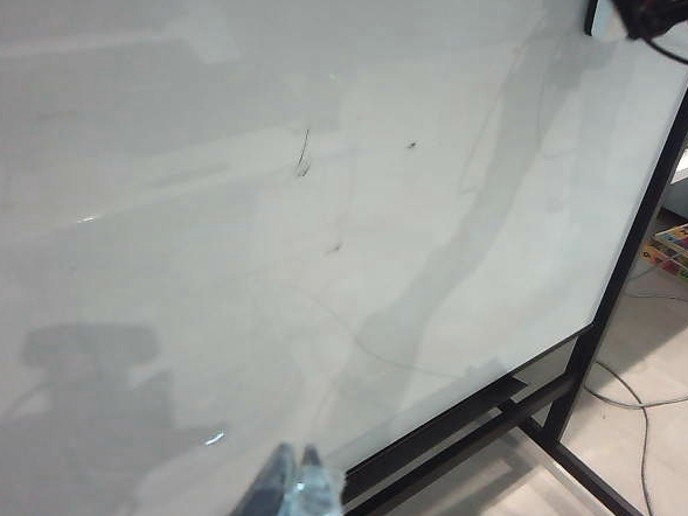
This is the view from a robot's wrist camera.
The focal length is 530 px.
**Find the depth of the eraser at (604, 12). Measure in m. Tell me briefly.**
The z-distance from the camera to the eraser at (604, 12) is 0.534 meters.

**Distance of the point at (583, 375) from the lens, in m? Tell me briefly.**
Along the camera's viewing axis, the point at (583, 375) is 1.113 meters out.

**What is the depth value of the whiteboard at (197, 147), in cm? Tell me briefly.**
Looking through the camera, the whiteboard at (197, 147) is about 37.8 centimeters away.

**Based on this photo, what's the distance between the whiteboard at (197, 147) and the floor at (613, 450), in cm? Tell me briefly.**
The estimated distance from the floor at (613, 450) to the whiteboard at (197, 147) is 134.8 centimeters.

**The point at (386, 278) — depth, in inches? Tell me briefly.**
In this image, the depth of the point at (386, 278) is roughly 22.5 inches.

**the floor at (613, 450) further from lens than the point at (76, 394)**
yes

